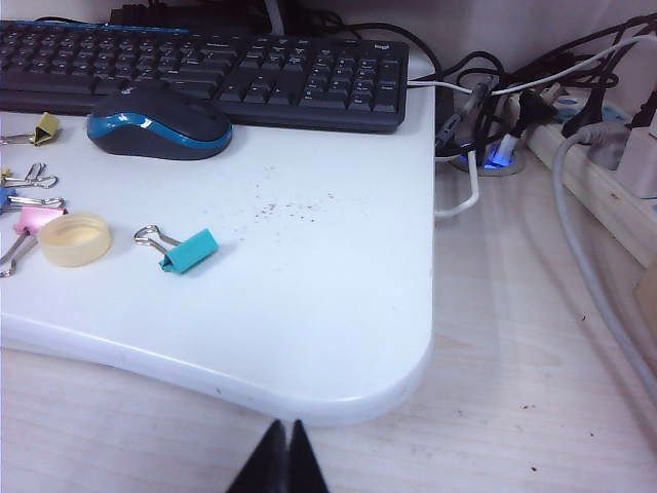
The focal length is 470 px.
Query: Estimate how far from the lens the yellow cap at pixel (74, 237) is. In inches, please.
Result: 9.7 in.
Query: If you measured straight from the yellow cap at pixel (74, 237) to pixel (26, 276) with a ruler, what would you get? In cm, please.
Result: 2.9 cm.
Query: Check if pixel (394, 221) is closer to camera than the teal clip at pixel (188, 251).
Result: No.
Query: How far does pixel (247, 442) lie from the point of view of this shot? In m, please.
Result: 0.228 m.
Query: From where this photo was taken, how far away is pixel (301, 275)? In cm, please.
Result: 23.5 cm.
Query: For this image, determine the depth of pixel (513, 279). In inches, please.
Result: 12.7 in.
